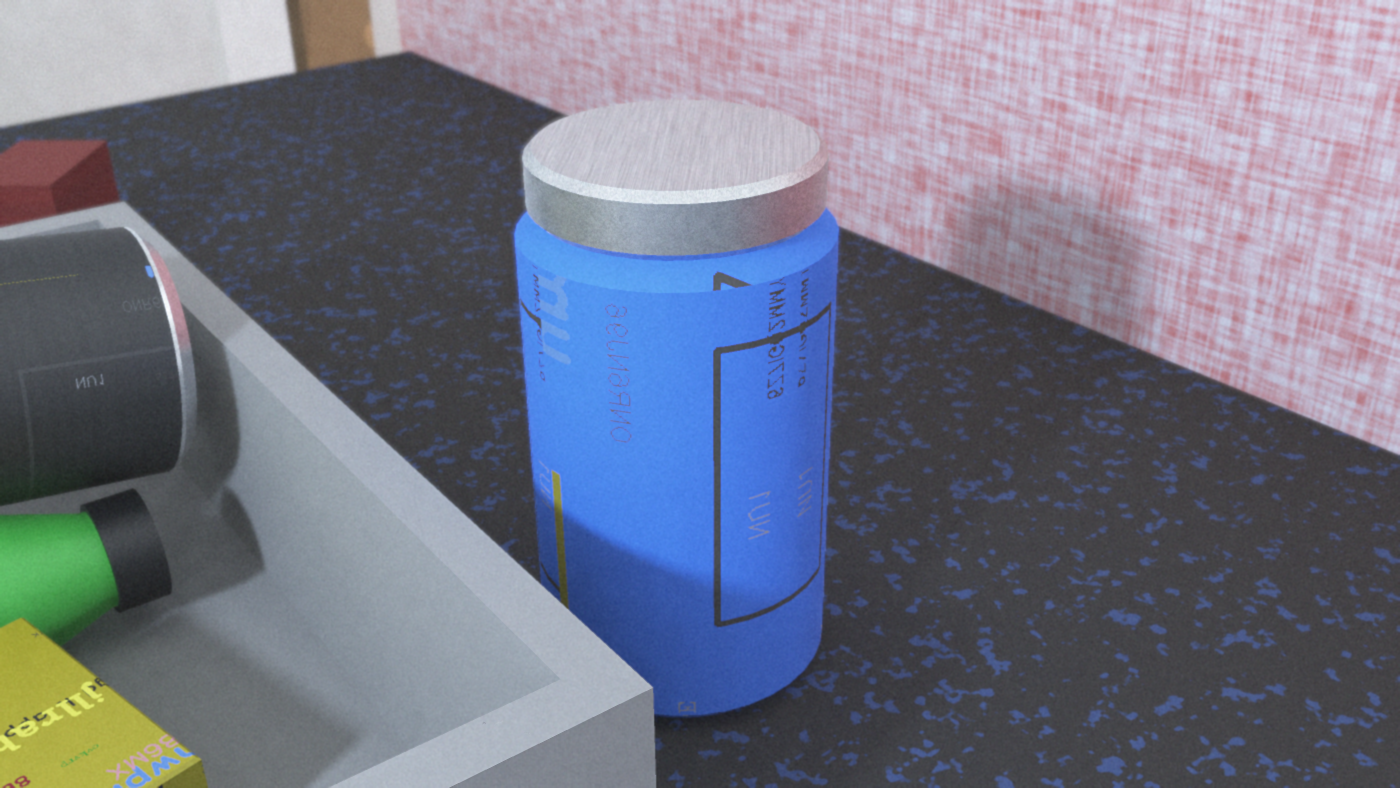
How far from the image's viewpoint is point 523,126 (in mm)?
763

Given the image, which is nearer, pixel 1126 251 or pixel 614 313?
pixel 614 313

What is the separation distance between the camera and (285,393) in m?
0.33

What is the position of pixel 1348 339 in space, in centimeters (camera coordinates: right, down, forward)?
(21.1, -1.8, 45.0)

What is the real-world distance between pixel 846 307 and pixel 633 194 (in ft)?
0.94

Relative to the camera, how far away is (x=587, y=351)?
0.29m

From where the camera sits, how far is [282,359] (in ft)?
1.15

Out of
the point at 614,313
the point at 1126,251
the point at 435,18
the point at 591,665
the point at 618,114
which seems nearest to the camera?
the point at 591,665

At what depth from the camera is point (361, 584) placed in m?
0.32

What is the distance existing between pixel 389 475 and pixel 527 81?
21.39 inches

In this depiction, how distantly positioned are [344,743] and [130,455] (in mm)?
91

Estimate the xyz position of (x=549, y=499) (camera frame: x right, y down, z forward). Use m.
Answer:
(-0.035, 0.025, 0.323)

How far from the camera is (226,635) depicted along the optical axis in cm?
36.6

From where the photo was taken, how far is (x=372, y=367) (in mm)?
509

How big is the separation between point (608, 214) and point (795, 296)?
4.4 cm

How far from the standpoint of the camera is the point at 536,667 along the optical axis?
0.812 feet

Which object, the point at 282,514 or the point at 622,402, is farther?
the point at 282,514

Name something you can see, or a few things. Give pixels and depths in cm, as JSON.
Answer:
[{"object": "jar", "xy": [682, 388], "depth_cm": 29.0}]
